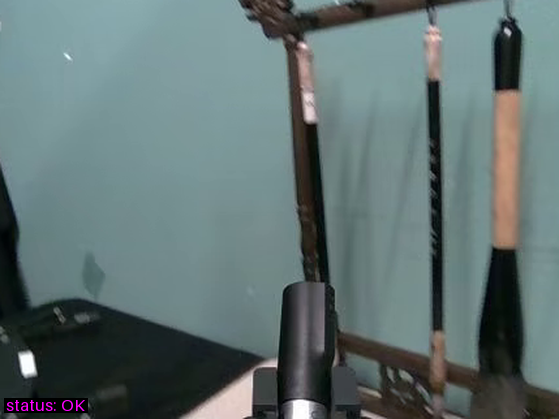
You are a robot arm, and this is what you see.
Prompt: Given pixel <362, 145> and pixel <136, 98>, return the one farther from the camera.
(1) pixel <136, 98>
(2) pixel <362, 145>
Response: 1

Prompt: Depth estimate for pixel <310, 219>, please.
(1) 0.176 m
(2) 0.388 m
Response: 2

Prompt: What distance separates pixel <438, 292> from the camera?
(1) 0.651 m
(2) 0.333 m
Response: 2

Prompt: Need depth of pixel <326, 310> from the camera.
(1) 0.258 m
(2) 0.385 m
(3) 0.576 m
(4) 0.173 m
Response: 4

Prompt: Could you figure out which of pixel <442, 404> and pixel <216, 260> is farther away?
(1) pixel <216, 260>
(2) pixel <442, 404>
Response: 1

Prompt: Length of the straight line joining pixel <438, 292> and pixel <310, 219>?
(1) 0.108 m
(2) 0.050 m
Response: 1

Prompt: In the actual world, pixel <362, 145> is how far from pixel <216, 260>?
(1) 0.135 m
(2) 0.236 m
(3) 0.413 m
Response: 2

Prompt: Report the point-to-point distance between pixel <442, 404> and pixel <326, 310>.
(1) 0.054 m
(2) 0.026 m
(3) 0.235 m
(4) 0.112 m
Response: 3

